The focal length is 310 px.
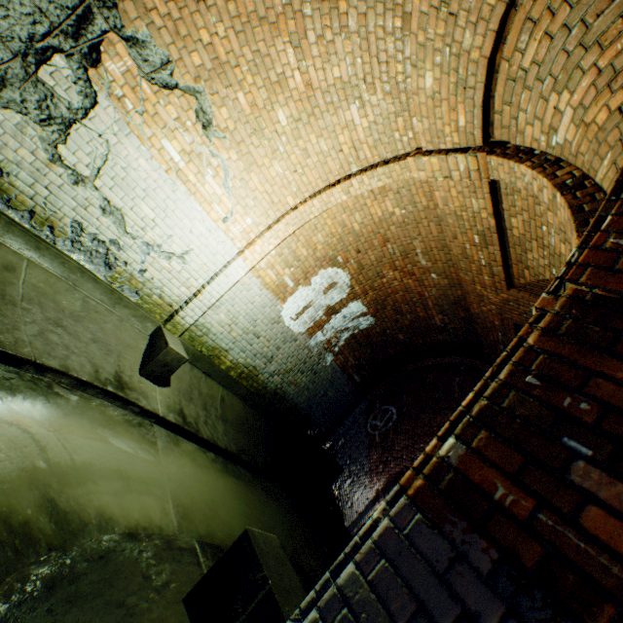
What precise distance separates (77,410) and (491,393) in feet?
10.9

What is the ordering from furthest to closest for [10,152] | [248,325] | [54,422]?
[248,325]
[10,152]
[54,422]

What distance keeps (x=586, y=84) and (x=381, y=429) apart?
28.3 feet

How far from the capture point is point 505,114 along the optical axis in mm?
3047

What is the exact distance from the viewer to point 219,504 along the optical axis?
135 inches

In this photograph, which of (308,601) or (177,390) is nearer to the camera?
(308,601)

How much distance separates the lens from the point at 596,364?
1.08 m

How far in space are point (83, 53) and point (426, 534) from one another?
445 centimetres

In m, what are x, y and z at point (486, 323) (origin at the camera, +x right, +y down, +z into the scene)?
(3.34, 0.23, 5.95)

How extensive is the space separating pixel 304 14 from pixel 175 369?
14.6 feet

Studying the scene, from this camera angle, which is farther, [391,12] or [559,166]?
[391,12]

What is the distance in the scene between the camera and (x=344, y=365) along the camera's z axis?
7.41 m

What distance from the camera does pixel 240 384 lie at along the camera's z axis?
233 inches

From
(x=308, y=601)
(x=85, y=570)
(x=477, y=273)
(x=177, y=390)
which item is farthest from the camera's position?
(x=477, y=273)

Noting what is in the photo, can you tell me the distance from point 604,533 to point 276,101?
479 centimetres

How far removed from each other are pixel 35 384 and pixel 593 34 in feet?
16.5

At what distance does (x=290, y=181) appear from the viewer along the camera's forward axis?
15.9 feet

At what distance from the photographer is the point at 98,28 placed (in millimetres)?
2879

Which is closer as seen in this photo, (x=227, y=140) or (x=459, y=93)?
(x=459, y=93)

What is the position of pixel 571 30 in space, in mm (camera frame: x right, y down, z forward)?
(1860, -2006, 2225)

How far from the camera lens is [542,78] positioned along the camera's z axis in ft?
8.38

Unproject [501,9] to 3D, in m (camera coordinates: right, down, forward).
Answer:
(1.49, -2.36, 2.43)

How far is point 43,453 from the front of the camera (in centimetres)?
220
